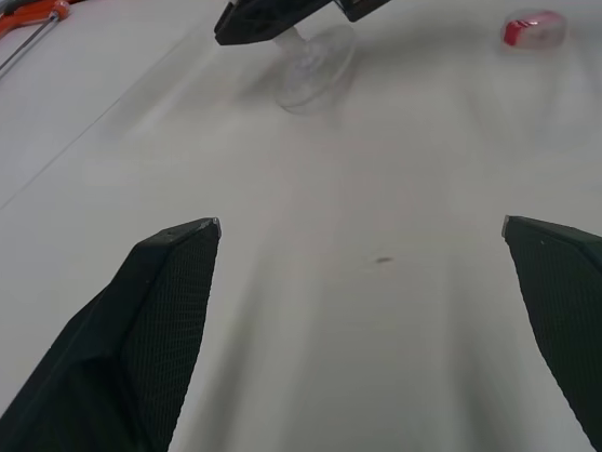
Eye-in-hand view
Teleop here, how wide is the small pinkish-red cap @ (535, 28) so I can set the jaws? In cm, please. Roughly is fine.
Maybe 4 centimetres.
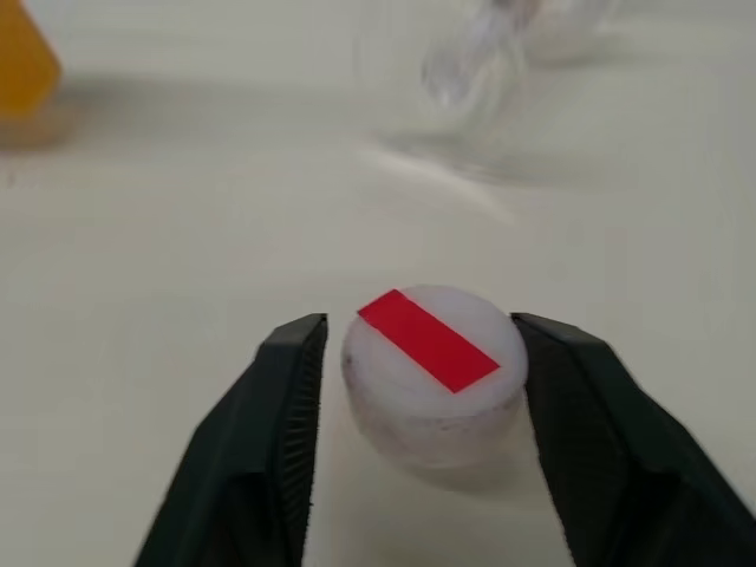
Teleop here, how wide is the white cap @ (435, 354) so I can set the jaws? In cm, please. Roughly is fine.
Maybe 3 centimetres.
